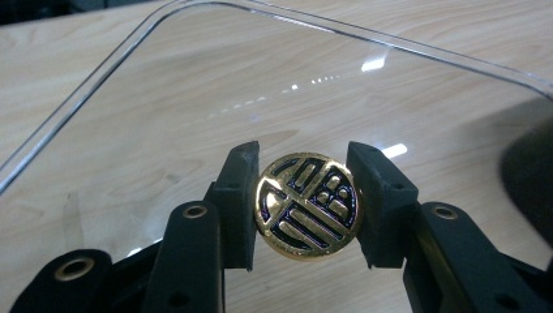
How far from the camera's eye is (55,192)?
180 millimetres

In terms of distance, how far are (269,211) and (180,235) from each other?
3.2 cm

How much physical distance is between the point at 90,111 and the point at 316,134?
0.17 meters

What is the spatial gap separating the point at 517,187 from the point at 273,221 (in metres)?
0.19

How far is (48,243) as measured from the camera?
16.4 cm

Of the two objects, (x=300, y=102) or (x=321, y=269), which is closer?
(x=321, y=269)

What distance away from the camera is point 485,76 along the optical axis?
25.3 cm

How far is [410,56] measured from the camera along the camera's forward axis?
10.27 inches

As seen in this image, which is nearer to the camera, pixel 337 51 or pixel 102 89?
pixel 102 89

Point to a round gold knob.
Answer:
(307,208)

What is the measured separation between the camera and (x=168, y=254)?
57mm

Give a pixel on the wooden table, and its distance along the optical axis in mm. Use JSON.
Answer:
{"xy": [52, 52], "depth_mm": 241}

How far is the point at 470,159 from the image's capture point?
0.21 metres

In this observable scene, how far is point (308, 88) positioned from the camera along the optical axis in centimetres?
23.5

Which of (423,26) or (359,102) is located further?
(423,26)

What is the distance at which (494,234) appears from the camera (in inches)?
7.13

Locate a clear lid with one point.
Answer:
[162,118]

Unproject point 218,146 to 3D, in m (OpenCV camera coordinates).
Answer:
(-0.041, -0.007, 0.203)

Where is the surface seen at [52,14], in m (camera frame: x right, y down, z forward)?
(-0.906, -0.575, 1.142)

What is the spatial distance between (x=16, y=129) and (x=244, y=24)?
0.666 feet
